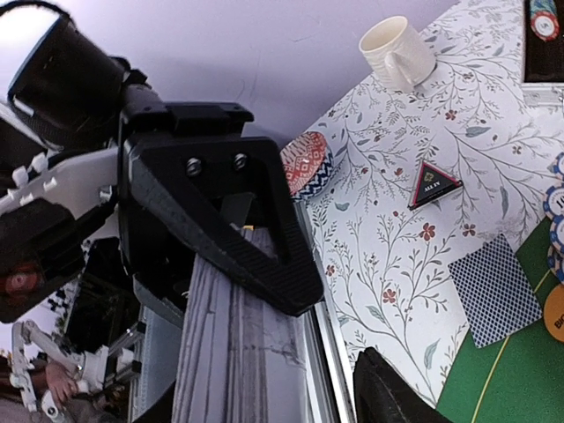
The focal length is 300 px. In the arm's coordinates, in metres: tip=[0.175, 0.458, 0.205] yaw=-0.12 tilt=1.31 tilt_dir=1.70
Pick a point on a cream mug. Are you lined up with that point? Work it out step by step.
Cream mug: at (400, 57)
Going straight down, the gripper lands at: (287, 363)
Gap right in the image ≈ 0.116 m
Gap up in the image ≈ 0.380 m
Image right, in the arm's axes = (cos(yaw), sin(yaw)) = (cos(-0.12), sin(-0.12)) = (0.993, -0.120)
Image up, in the arm's axes = (-sin(yaw), cos(yaw)) = (0.120, 0.993)
Move = gap right * image right + gap up * image up = 0.116 * (0.993, -0.120) + 0.380 * (0.120, 0.993) = (0.161, 0.363) m
Target = tip + move = (0.175, 0.458) + (0.161, 0.363) = (0.336, 0.821) m
Distance to move = sqrt(0.161^2 + 0.363^2) = 0.397 m
Lined up (within 0.02 m)? 0.397 >= 0.02, so no
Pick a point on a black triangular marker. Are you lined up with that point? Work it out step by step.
Black triangular marker: at (434, 184)
Going straight down, the gripper lands at: (287, 363)
Gap right in the image ≈ 0.056 m
Gap up in the image ≈ 0.199 m
Image right, in the arm's axes = (cos(yaw), sin(yaw)) = (cos(-0.12), sin(-0.12)) = (0.993, -0.120)
Image up, in the arm's axes = (-sin(yaw), cos(yaw)) = (0.120, 0.993)
Move = gap right * image right + gap up * image up = 0.056 * (0.993, -0.120) + 0.199 * (0.120, 0.993) = (0.079, 0.191) m
Target = tip + move = (0.175, 0.458) + (0.079, 0.191) = (0.254, 0.649) m
Distance to move = sqrt(0.079^2 + 0.191^2) = 0.207 m
Lined up (within 0.02 m)? 0.207 >= 0.02, so no
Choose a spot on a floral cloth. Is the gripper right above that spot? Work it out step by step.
Floral cloth: at (467, 122)
Going straight down, the gripper lands at: (287, 363)
Gap right in the image ≈ 0.132 m
Gap up in the image ≈ 0.258 m
Image right, in the arm's axes = (cos(yaw), sin(yaw)) = (cos(-0.12), sin(-0.12)) = (0.993, -0.120)
Image up, in the arm's axes = (-sin(yaw), cos(yaw)) = (0.120, 0.993)
Move = gap right * image right + gap up * image up = 0.132 * (0.993, -0.120) + 0.258 * (0.120, 0.993) = (0.162, 0.240) m
Target = tip + move = (0.175, 0.458) + (0.162, 0.240) = (0.337, 0.698) m
Distance to move = sqrt(0.162^2 + 0.240^2) = 0.290 m
Lined up (within 0.02 m)? 0.290 >= 0.02, so no
